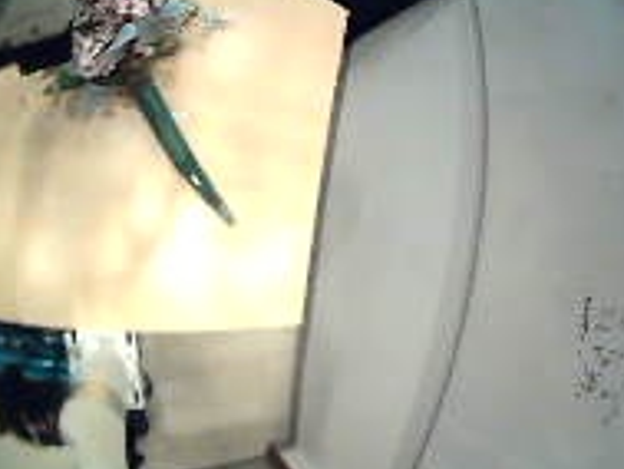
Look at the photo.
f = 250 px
Could you tell me how far apart the plain white wall @ [526, 265] and pixel [288, 104] really are (mm)? Reply in plain English.
Answer:
The plain white wall @ [526, 265] and pixel [288, 104] are 665 millimetres apart.
Quick one: the plain white wall @ [526, 265] nearer the lens than pixel [170, 146]?
Answer:
Nope.
If I'm looking through this camera, how far away is pixel [199, 407] (mm)? Reply in plain English.
Answer:
In camera coordinates, pixel [199, 407] has a depth of 1051 millimetres.
